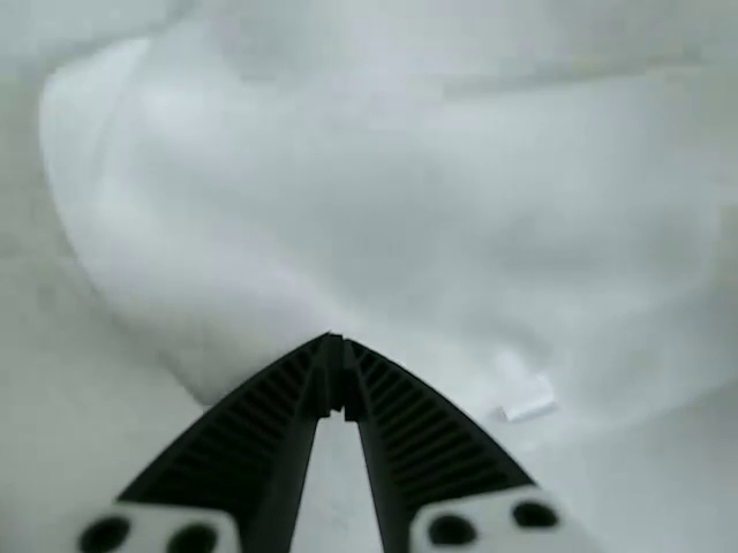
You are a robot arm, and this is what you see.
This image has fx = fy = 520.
please estimate depth for point (108, 524)
[centimeters] A rough figure will do. Digits only.

7

Estimate the distance between the camera and point (717, 516). [centimeters] A rough figure will do. Digits only.

18

How much distance separates the camera from point (275, 260) in centimeters? A rough figure will do. Digits only.

14

How far is point (659, 535) from where the picture was taken in centimeters? A rough figure will do. Digits only.

18

At what distance from the camera does point (74, 190) appear in centimeters? A rough figure will do. Digits only.

13

Which lies at a shorter distance from the camera: point (393, 422) or point (533, 194)?

point (393, 422)

